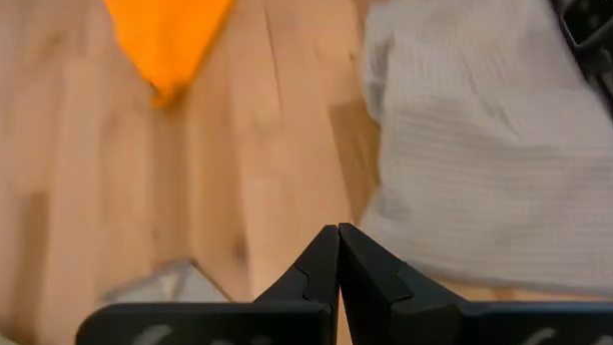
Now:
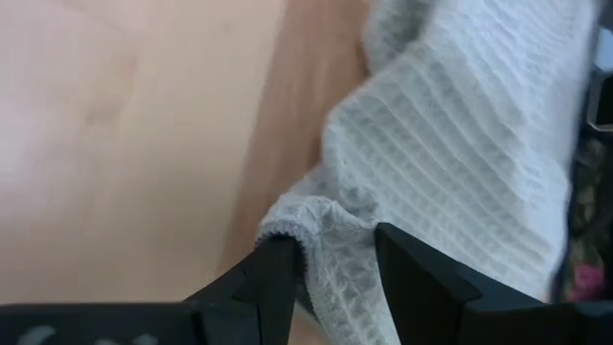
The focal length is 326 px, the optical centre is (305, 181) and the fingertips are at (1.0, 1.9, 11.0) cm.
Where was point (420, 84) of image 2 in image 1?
[403, 123]
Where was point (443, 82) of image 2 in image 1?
[412, 115]
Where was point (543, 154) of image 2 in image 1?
[542, 92]
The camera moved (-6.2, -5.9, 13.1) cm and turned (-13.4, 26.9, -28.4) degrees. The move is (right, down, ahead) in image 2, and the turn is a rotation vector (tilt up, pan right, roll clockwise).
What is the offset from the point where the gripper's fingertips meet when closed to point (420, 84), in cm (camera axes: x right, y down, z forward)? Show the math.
In image 1: (403, 123)
Lens distortion: small
Corrected for the turn = (403, 123) rotated by (13.4, -26.9, 28.4) degrees = (288, 64)
Disparity in x = 288 - 420 = -132 px
Pixels from centre = 288 - 305 = -17 px
Depth = (focal length · move right - pixels from centre · move ahead) / disparity = (326 · (-6.2) - (-17) · 13.1) / (-132) = (-2021.2 - (-222.7)) / (-132) = -1798.5 / (-132) = 13.6 cm
Right of the camera = (x - centre x) · depth / focal length = (420 - 305) · 13.6 / 326 = 4.8 cm
Down from the camera = (y - centre y) · depth / focal length = (84 - 181) · 13.6 / 326 = -4.0 cm
From the fingertips = (right, down, depth) - fingertips = (4.8, -4.0, 13.6) - (1.0, 1.9, 11.0) = (3.8, -5.9, 2.6) cm
Between the fingers? no
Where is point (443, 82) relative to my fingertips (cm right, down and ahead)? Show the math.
In image 1: (412, 115)
Lens distortion: small
Corrected for the turn = (412, 115) rotated by (13.4, -26.9, 28.4) degrees = (300, 62)
Disparity in x = 300 - 443 = -143 px
Pixels from centre = 300 - 305 = -5 px
Depth = (focal length · move right - pixels from centre · move ahead) / disparity = (326 · (-6.2) - (-5) · 13.1) / (-143) = (-2021.2 - (-65.5)) / (-143) = -1955.7 / (-143) = 13.7 cm
Right of the camera = (x - centre x) · depth / focal length = (443 - 305) · 13.7 / 326 = 5.8 cm
Down from the camera = (y - centre y) · depth / focal length = (82 - 181) · 13.7 / 326 = -4.2 cm
From the fingertips = (right, down, depth) - fingertips = (5.8, -4.2, 13.7) - (1.0, 1.9, 11.0) = (4.8, -6.1, 2.7) cm
Between the fingers? no
